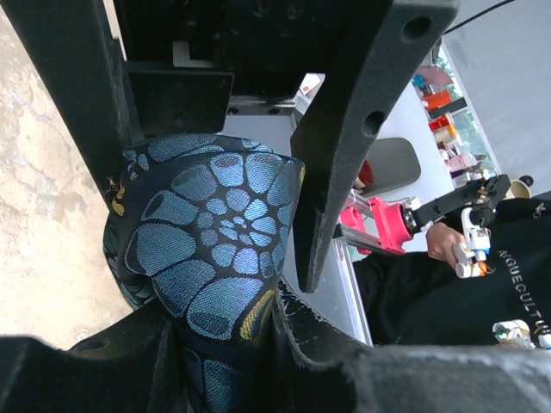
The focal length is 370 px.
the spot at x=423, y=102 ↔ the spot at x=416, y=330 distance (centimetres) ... 221.9
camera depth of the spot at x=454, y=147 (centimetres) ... 260.1
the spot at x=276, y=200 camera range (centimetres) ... 10.4
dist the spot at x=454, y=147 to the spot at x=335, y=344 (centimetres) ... 283.2
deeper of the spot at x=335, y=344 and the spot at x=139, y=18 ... spot at x=139, y=18
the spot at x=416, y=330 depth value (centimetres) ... 99.5
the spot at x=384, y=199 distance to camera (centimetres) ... 251.3
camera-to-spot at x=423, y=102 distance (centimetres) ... 278.9
